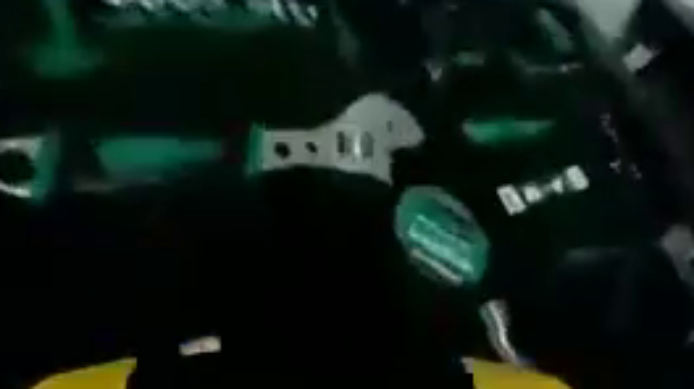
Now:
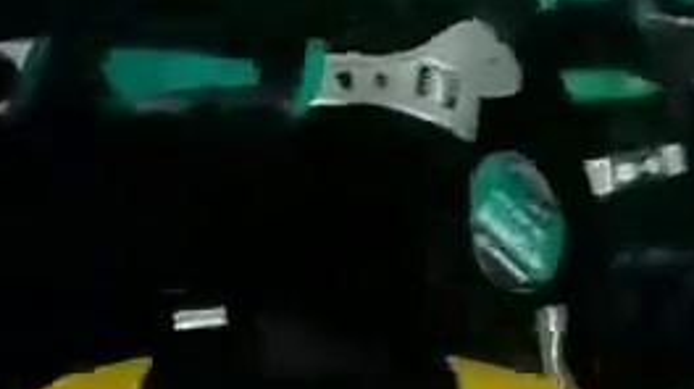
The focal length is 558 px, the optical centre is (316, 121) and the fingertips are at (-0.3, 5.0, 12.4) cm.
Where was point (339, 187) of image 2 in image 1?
[295, 223]
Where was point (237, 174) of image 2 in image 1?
[215, 220]
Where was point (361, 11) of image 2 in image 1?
[287, 97]
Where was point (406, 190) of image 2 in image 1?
[350, 226]
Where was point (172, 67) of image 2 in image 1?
[152, 149]
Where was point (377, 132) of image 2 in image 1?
[316, 185]
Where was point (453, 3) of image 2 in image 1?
[357, 83]
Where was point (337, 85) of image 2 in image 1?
[277, 154]
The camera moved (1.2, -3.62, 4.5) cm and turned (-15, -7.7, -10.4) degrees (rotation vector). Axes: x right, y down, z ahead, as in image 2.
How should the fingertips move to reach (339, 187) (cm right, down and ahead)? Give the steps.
In image 1: (295, 223)
Lens distortion: small
Corrected for the turn = (295, 223) rotated by (15, 7.7, 10.4) degrees = (365, 78)
Parallax in y = 78 − 187 = -109 px
Pixels from centre = 78 − 121 = -43 px
Depth = (focal length × move down − pixels from centre × move ahead) ÷ parallax = (558 × (-3.62) − (-43) × 4.5) ÷ (-109) = (-2019.96 − (-193.5)) ÷ (-109) = -1826.46 ÷ (-109) = 16.8 cm
Right of the camera = (x − centre x) × depth ÷ focal length = (339 − 316) × 16.8 ÷ 558 = 0.7 cm
Down from the camera = (y − centre y) × depth ÷ focal length = (187 − 121) × 16.8 ÷ 558 = 2.0 cm
Offset = (right, down, depth) − fingertips = (0.7, 2.0, 16.8) − (-0.3, 5.0, 12.4) = (1.0, -3.0, 4.4) cm
Between the fingers? no
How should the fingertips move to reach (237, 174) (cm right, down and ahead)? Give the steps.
In image 1: (215, 220)
Lens distortion: small
Corrected for the turn = (215, 220) rotated by (15, 7.7, 10.4) degrees = (289, 60)
Parallax in y = 60 − 174 = -114 px
Pixels from centre = 60 − 121 = -61 px
Depth = (focal length × move down − pixels from centre × move ahead) ÷ parallax = (558 × (-3.62) − (-61) × 4.5) ÷ (-114) = (-2019.96 − (-274.5)) ÷ (-114) = -1745.46 ÷ (-114) = 15.3 cm
Right of the camera = (x − centre x) × depth ÷ focal length = (237 − 316) × 15.3 ÷ 558 = -2.2 cm
Down from the camera = (y − centre y) × depth ÷ focal length = (174 − 121) × 15.3 ÷ 558 = 1.5 cm
Offset = (right, down, depth) − fingertips = (-2.2, 1.5, 15.3) − (-0.3, 5.0, 12.4) = (-1.9, -3.5, 2.9) cm
Between the fingers? no
